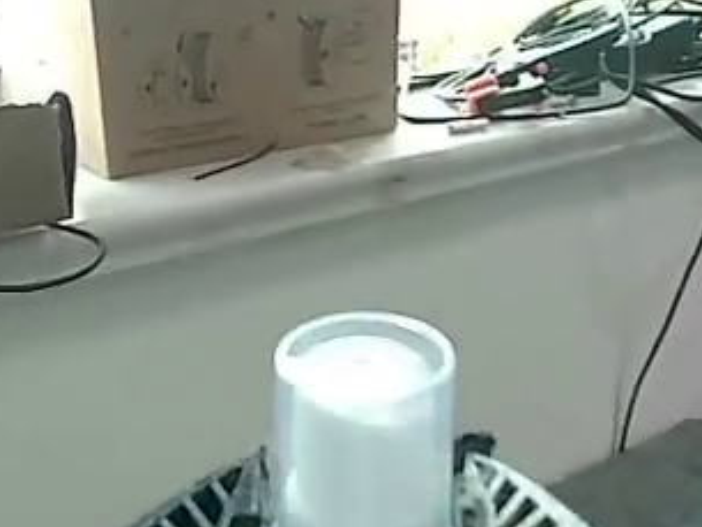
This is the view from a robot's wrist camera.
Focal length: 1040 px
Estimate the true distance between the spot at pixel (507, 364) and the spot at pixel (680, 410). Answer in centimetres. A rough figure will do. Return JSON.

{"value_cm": 20}

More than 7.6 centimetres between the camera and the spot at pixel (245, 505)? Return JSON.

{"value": true}

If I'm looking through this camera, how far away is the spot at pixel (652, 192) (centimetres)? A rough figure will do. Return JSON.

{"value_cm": 73}

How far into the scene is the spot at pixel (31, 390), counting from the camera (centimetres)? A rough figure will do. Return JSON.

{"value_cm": 49}

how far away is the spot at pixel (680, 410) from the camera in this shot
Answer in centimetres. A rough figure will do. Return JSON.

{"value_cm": 81}

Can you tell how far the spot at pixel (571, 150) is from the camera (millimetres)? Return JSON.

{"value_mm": 651}

